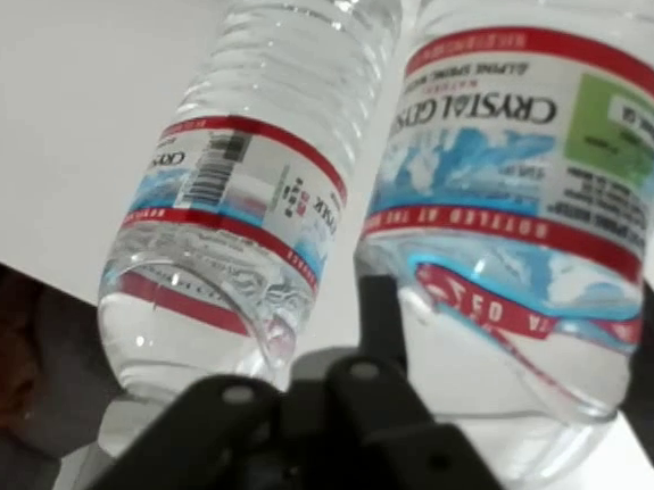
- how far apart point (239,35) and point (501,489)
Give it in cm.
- 21.8 cm
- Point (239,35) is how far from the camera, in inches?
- 11.0 in
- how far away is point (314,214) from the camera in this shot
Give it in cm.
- 25.3 cm
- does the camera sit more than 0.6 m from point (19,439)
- Yes
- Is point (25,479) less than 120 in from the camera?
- Yes
